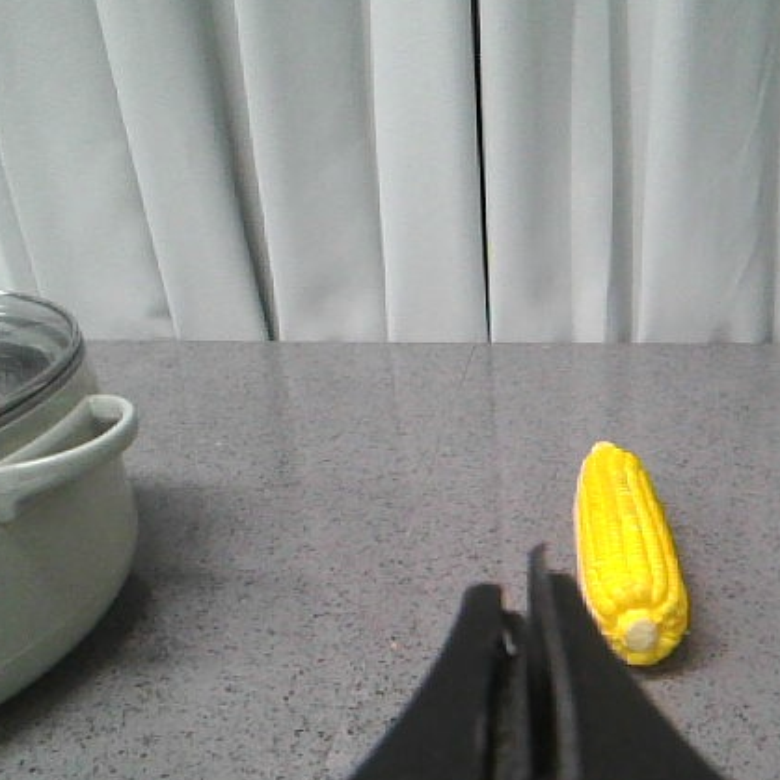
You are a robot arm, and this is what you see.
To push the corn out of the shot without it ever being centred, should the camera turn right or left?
left

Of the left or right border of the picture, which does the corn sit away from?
left

